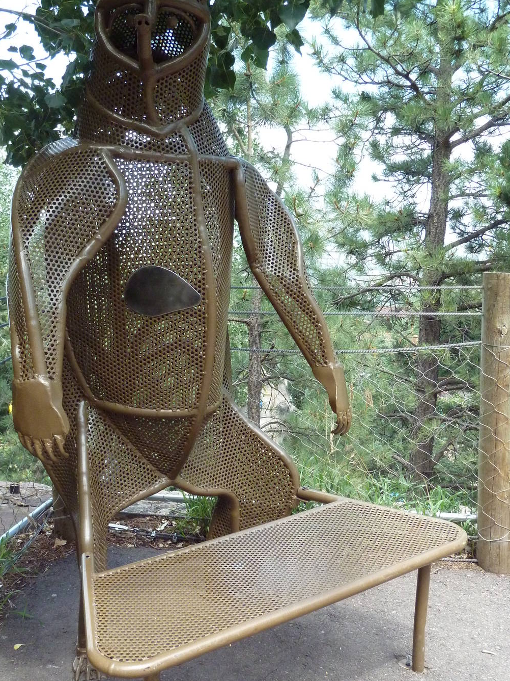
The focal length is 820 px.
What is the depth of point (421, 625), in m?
2.454
